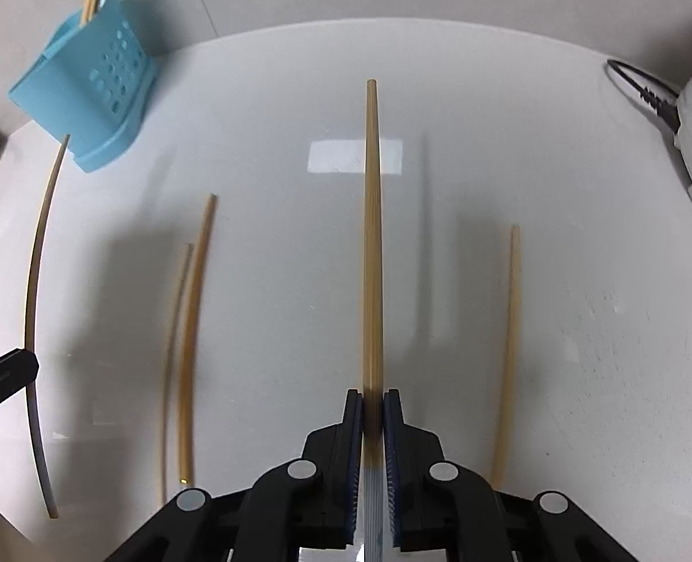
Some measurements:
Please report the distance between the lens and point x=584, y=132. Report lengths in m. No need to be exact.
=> 0.22
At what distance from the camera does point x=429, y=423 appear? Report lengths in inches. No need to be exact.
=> 7
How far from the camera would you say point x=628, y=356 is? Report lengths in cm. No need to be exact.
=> 16
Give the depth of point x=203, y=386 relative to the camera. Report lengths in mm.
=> 187
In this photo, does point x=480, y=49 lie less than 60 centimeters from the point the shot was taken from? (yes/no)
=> Yes.
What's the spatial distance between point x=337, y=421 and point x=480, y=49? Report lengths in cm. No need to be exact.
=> 33
